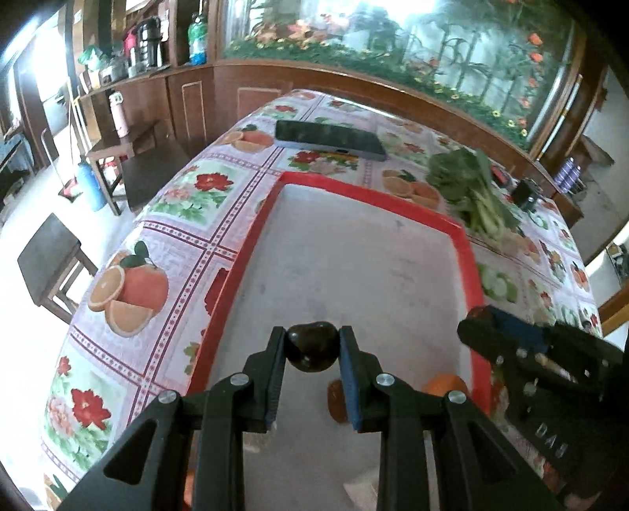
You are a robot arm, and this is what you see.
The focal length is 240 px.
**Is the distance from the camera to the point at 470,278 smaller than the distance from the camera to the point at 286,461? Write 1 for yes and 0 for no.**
0

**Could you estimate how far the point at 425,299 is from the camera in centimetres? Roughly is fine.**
20

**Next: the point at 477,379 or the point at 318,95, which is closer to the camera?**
point at 477,379

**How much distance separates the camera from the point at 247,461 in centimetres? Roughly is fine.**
11

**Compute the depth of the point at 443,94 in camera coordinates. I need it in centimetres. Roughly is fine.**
80

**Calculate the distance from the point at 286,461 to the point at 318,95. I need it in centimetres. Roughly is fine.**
60

